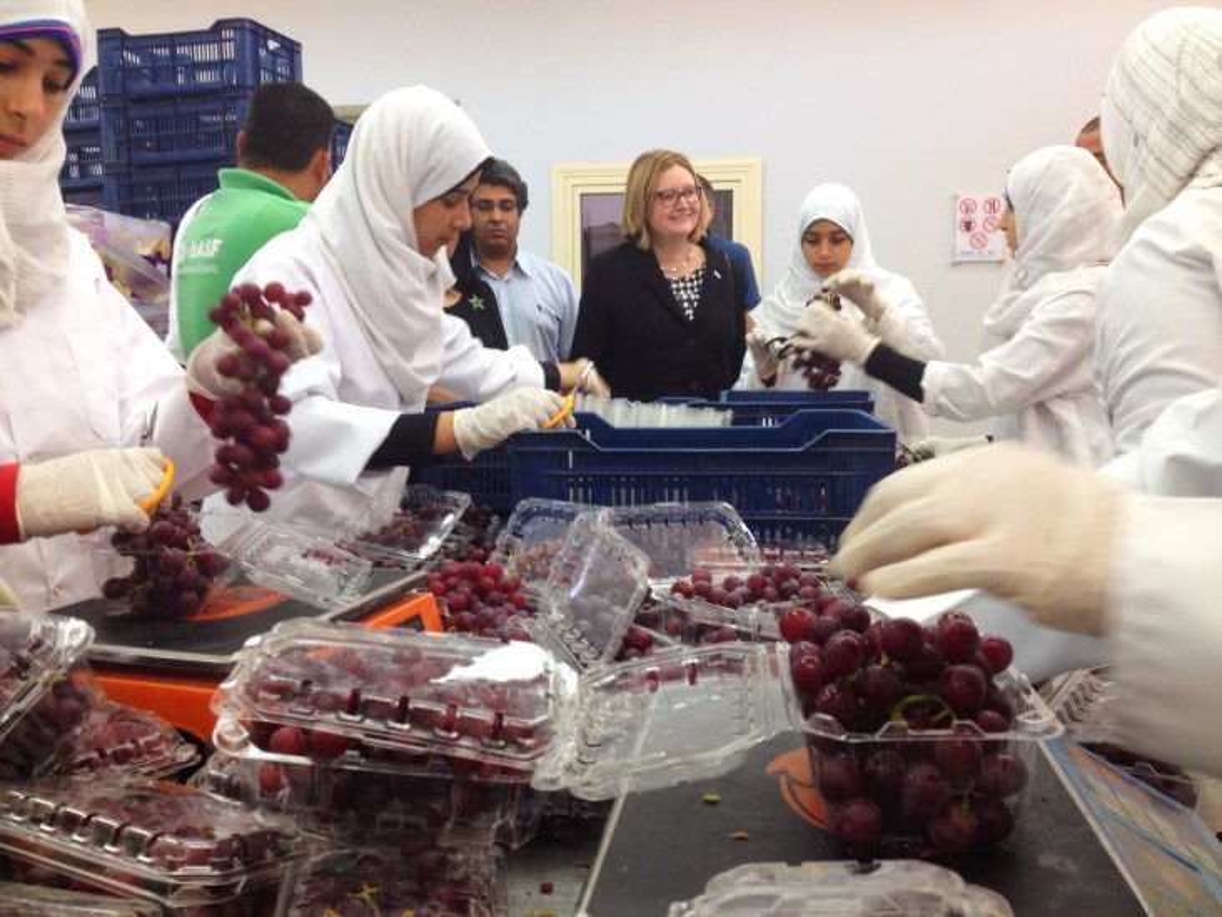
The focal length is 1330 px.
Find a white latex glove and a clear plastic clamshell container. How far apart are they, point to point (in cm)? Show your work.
White latex glove: pixel (989, 533), depth ~ 88.7 cm
Clear plastic clamshell container: pixel (753, 709), depth ~ 96.0 cm
Difference in the image plane ~ 19.8 cm
Depth difference = 96.0 - 88.7 = 7.3 cm
Straight-line distance = sqrt(difference in the image plane**2 + depth difference**2) = sqrt(19.8**2 + 7.3**2) = 21.1 cm
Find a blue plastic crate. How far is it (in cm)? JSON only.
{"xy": [717, 466], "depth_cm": 172.4}
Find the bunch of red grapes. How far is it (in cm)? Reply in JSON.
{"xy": [915, 699], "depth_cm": 90.4}
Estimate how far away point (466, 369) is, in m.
2.457
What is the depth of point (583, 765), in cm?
92.0
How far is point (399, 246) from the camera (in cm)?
202.8
